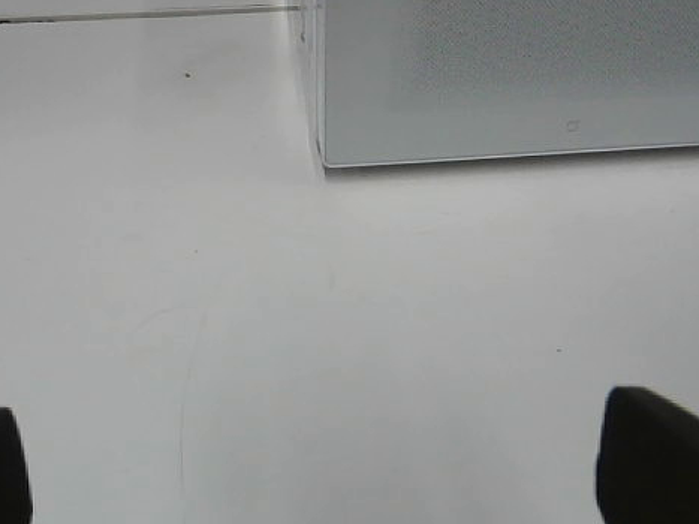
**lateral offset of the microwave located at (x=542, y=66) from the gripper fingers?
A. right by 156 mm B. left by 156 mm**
A.

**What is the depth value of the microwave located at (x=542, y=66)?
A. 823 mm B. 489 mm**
B.

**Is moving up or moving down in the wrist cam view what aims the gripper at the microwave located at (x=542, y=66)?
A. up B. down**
A.

